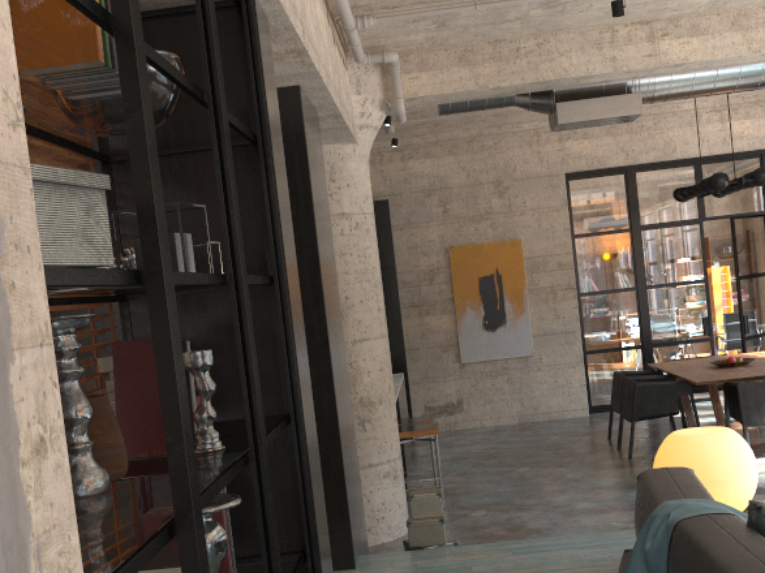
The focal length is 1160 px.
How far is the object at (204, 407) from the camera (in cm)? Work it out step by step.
Opposite edges: (189, 341), (202, 455)
Actual size ≈ 34.1 cm
Size in the image = √((202 - 189)² + (455 - 341)²) = 115 px
Depth = focal length × actual size / size in the image = 1160 × 34.1 / 115 = 344.0 cm
